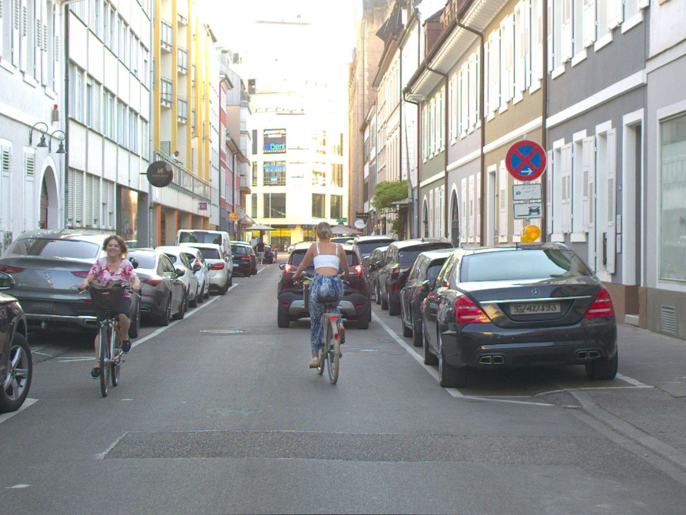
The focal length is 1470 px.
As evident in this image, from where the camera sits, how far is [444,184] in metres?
60.6

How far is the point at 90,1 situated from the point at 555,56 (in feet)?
40.1

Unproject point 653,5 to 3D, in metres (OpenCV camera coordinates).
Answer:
(4.94, -3.98, 23.45)

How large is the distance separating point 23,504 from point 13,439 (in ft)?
9.80

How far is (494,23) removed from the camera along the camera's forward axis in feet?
140

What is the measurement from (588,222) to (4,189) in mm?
11606

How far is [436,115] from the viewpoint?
64711mm

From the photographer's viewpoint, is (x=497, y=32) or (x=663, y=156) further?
(x=497, y=32)

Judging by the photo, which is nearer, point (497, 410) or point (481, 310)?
point (497, 410)

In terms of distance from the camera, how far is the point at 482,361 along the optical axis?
593 inches

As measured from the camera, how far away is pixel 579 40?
29.6 meters

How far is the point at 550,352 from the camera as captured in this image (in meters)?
14.7

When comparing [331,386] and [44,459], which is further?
[331,386]

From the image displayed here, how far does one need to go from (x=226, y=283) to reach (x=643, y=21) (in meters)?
21.7

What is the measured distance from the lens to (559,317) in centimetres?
1473

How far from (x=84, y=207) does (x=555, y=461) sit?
98.8ft

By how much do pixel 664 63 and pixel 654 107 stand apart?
1.01m

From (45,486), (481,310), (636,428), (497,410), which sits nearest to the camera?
(45,486)

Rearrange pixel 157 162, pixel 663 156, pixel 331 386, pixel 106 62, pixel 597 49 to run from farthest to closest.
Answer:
pixel 157 162 → pixel 106 62 → pixel 597 49 → pixel 663 156 → pixel 331 386

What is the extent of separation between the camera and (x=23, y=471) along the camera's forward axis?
386 inches

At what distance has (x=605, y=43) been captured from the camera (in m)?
27.0

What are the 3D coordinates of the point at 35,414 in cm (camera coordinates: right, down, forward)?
(-277, 140, 1322)

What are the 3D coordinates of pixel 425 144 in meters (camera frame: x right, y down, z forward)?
(4.00, -5.48, 71.67)
